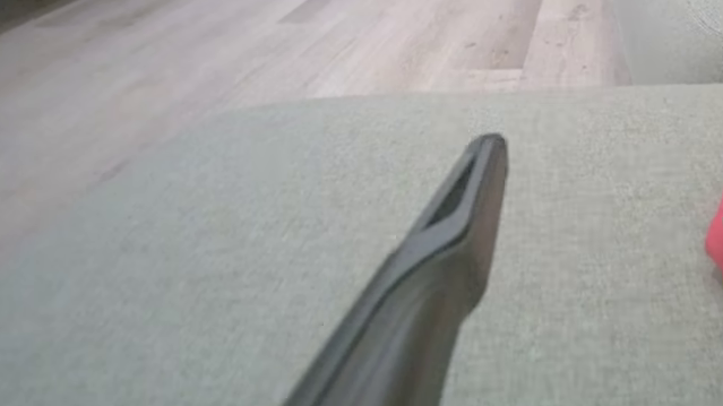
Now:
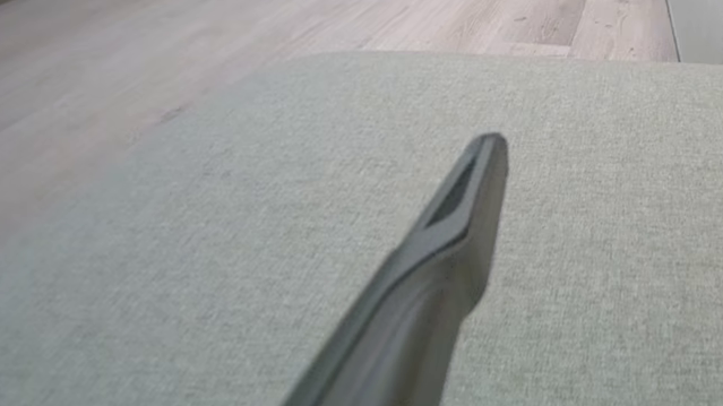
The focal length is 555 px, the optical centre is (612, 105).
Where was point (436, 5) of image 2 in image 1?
[382, 37]
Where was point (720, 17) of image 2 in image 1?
[662, 33]
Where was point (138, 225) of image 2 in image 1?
[52, 312]
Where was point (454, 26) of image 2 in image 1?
[402, 57]
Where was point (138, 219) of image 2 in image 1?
[52, 306]
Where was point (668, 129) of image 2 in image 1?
[600, 160]
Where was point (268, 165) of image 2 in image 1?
[189, 235]
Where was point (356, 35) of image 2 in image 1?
[301, 75]
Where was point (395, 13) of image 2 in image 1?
[340, 48]
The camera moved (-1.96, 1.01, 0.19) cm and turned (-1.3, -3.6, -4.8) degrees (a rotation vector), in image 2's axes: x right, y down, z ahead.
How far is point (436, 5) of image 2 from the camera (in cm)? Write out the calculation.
Match in image 1: (382, 37)
Lens distortion: small
Without the rotation = (382, 37) rotated by (1.3, 3.6, 4.8) degrees = (428, 9)
Shift in x = 428 - 436 = -8 px, too small to triangulate
Estimated depth ~ 142.0 cm
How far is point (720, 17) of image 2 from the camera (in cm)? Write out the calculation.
Match in image 1: (662, 33)
Lens distortion: small
Without the rotation = (662, 33) rotated by (1.3, 3.6, 4.8) degrees = (704, 25)
Shift in x = 704 - 720 = -16 px
Pixels from centre = 704 - 612 = 92 px
Depth = (focal length * move right - pixels from centre * move ahead) / shift = (555 * (-1.96) - 92 * 0.19) / (-16) = (-1087.8 - 17.48) / (-16) = -1105.28 / (-16) = 69.1 cm
